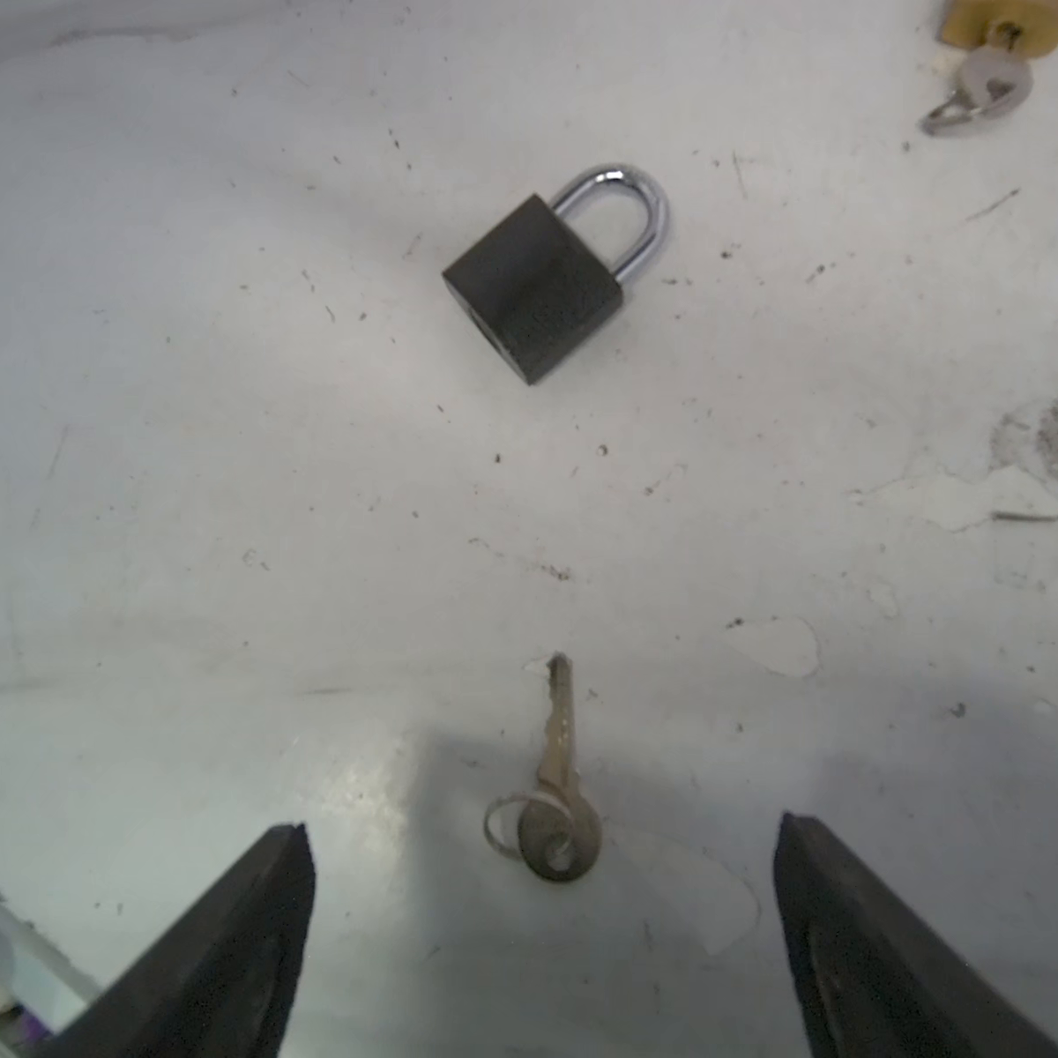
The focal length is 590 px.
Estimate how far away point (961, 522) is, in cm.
12.0
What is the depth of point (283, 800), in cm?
12.8
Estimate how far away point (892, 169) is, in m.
0.137
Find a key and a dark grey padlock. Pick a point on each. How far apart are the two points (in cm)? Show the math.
Key: pixel (556, 835), depth ~ 11.8 cm
Dark grey padlock: pixel (532, 284), depth ~ 13.1 cm
Gap in the image plane ~ 10.7 cm
Depth gap = 13.1 - 11.8 = 1.3 cm
Distance = sqrt(gap in the image plane**2 + depth gap**2) = sqrt(10.7**2 + 1.3**2) = 10.8 cm
